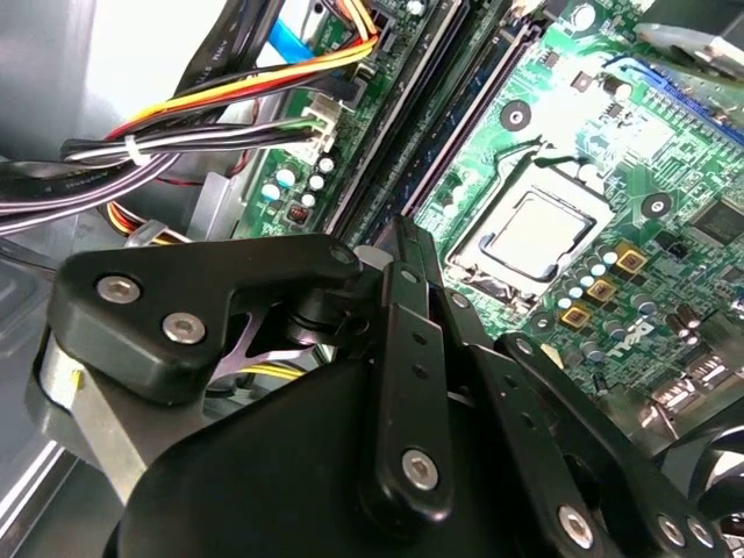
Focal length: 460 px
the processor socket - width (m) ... 0.066
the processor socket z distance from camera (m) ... 0.198
